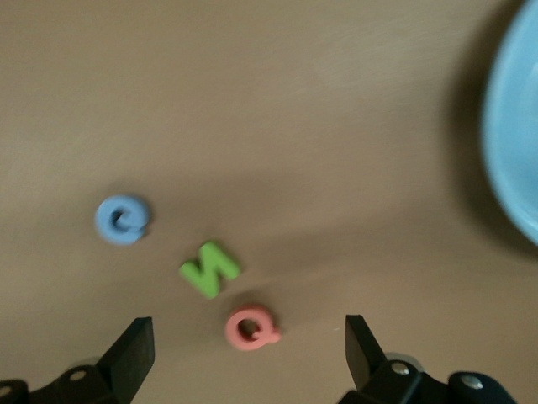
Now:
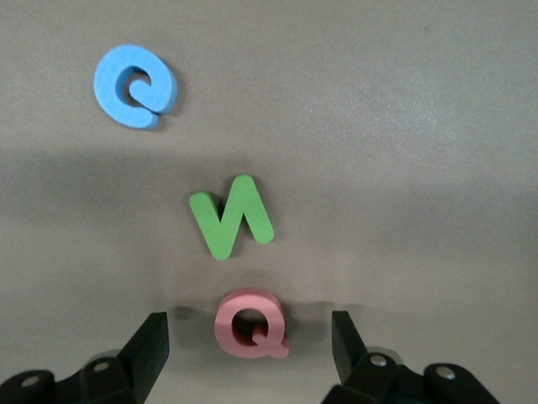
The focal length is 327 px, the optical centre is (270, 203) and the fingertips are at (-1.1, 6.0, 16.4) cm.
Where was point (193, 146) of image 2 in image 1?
[172, 239]
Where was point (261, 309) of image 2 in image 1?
[252, 316]
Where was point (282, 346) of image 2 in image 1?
[274, 333]
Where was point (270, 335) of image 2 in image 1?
[264, 330]
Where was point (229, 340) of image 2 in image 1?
[239, 342]
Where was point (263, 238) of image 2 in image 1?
[233, 274]
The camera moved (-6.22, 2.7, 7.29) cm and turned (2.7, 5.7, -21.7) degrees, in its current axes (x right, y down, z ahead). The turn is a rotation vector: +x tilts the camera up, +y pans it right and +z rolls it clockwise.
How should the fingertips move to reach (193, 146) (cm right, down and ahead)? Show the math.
Match in image 1: (172, 239)
Lens distortion: small
With the camera's turn undone = (172, 239) rotated by (-2.7, -5.7, 21.7) degrees = (126, 209)
Shift in x = 126 − 193 = -67 px
Pixels from centre = 126 − 270 = -144 px
Depth = (focal length × move right − pixels from centre × move ahead) ÷ shift = (327 × (-6.22) − (-144) × 7.29) ÷ (-67) = (-2033.94 − (-1049.76)) ÷ (-67) = -984.18 ÷ (-67) = 14.7 cm
Right of the camera = (x − centre x) × depth ÷ focal length = (193 − 270) × 14.7 ÷ 327 = -3.5 cm
Down from the camera = (y − centre y) × depth ÷ focal length = (146 − 203) × 14.7 ÷ 327 = -2.6 cm
From the fingertips = (right, down, depth) − fingertips = (-3.5, -2.6, 14.7) − (-1.1, 6.0, 16.4) = (-2.4, -8.6, -1.7) cm
Would the fingertips close on that exact spot? no
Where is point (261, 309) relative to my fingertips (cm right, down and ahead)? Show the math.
Match in image 1: (252, 316)
Lens distortion: small
With the camera's turn undone = (252, 316) rotated by (-2.7, -5.7, 21.7) degrees = (174, 314)
Shift in x = 174 − 261 = -87 px
Pixels from centre = 174 − 270 = -96 px
Depth = (focal length × move right − pixels from centre × move ahead) ÷ shift = (327 × (-6.22) − (-96) × 7.29) ÷ (-87) = (-2033.94 − (-699.84)) ÷ (-87) = -1334.1 ÷ (-87) = 15.3 cm
Right of the camera = (x − centre x) × depth ÷ focal length = (261 − 270) × 15.3 ÷ 327 = -0.4 cm
Down from the camera = (y − centre y) × depth ÷ focal length = (309 − 203) × 15.3 ÷ 327 = 5.0 cm
From the fingertips = (right, down, depth) − fingertips = (-0.4, 5.0, 15.3) − (-1.1, 6.0, 16.4) = (0.7, -1.0, -1.1) cm
Would the fingertips close on that exact spot? maybe
